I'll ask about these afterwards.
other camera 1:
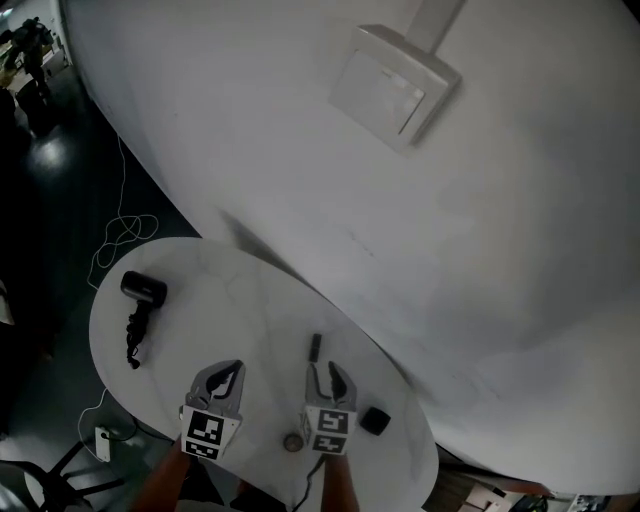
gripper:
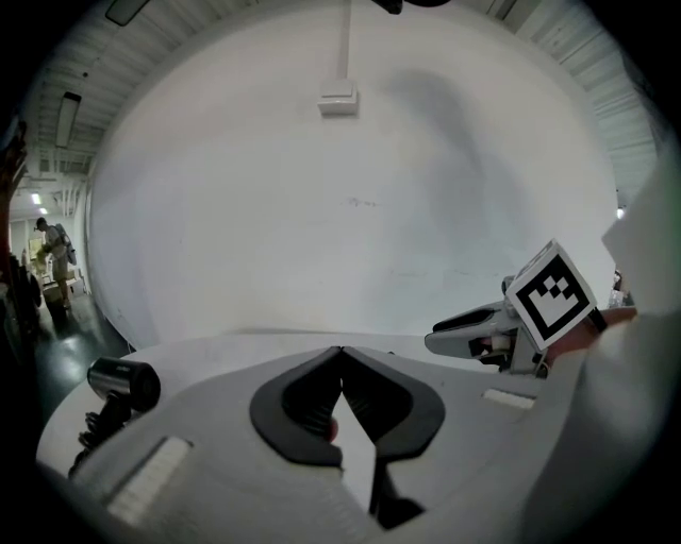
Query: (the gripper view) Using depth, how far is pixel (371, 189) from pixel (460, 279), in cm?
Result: 30.3
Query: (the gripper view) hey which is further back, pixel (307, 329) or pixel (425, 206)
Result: pixel (307, 329)
